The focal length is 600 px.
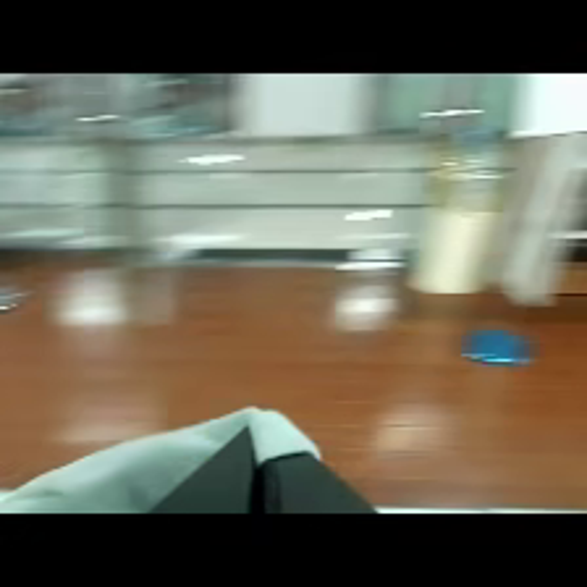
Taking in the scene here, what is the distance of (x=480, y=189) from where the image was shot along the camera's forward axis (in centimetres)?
113.9
